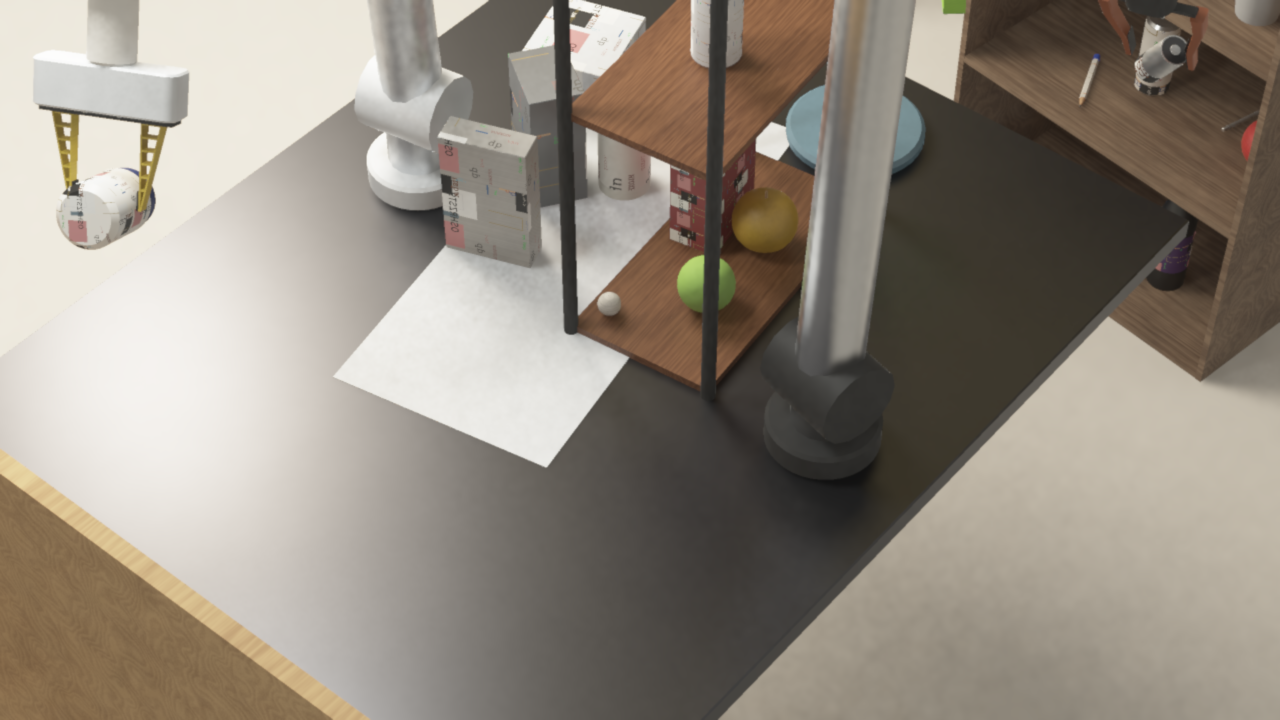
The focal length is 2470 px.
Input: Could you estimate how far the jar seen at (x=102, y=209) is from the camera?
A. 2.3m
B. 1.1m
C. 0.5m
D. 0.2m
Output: A
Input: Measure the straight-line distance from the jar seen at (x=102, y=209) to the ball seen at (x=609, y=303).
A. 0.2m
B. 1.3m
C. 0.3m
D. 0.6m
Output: D
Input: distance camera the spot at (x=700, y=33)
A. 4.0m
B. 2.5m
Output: B
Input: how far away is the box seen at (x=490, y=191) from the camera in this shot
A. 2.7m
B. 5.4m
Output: A
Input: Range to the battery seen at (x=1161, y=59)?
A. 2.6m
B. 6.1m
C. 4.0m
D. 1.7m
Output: A
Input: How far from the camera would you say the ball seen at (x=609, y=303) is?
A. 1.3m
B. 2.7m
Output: B
